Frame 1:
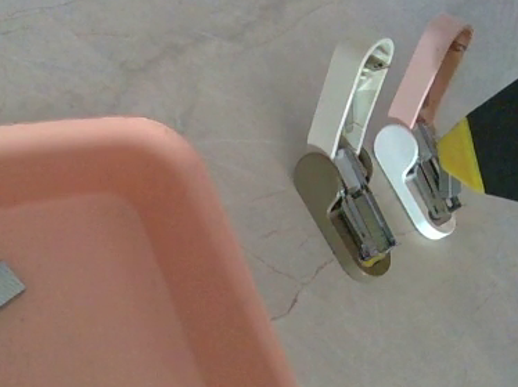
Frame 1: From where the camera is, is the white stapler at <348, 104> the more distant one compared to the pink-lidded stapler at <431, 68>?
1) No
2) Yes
1
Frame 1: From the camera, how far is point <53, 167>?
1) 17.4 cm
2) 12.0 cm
1
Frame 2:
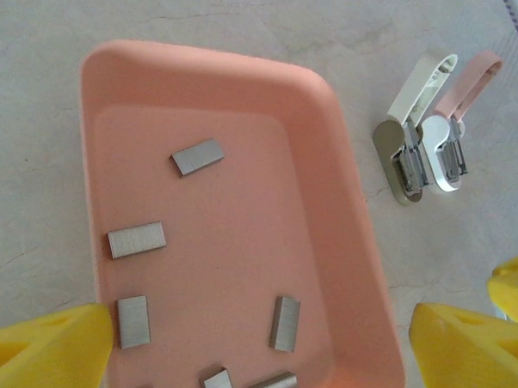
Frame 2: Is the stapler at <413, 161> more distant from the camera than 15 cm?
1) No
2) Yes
2
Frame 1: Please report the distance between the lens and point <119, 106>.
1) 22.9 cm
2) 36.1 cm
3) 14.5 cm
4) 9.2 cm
1
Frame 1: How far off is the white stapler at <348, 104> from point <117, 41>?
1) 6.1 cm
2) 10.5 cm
2
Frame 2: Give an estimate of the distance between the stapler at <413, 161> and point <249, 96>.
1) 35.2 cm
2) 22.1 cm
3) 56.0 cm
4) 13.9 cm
4
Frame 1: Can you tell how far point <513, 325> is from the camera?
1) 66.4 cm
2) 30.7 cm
2
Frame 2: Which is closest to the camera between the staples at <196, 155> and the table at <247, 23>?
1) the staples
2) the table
1
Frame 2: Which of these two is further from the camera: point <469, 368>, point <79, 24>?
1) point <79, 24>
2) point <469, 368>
1
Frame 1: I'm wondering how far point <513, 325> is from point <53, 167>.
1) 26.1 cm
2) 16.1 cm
1
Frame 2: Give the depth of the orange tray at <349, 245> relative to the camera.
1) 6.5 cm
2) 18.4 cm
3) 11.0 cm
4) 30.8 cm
2
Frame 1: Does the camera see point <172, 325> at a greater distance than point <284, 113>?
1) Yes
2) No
2
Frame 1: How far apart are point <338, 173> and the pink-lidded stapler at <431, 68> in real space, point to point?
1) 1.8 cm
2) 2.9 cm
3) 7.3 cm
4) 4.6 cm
3
